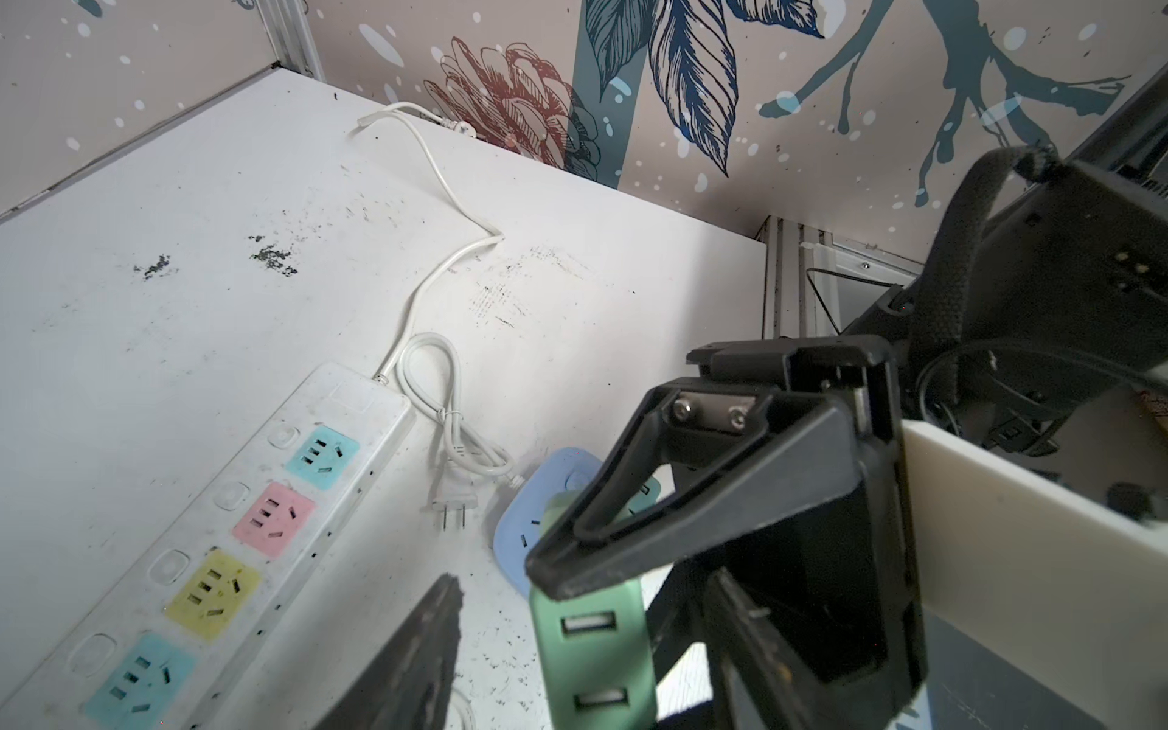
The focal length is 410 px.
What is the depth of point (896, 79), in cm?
42.1
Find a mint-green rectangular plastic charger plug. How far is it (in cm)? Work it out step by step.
Position in the image: (594, 663)
Edge pixels: (541, 665), (649, 647)
Size in the image = sqrt((649 - 541)^2 + (665 - 647)^2) = 109 px
True size: about 2.5 cm
Depth = focal length * true size / size in the image = 410 * 2.5 / 109 = 9.4 cm
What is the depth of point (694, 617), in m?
0.138
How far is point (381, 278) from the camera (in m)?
0.405
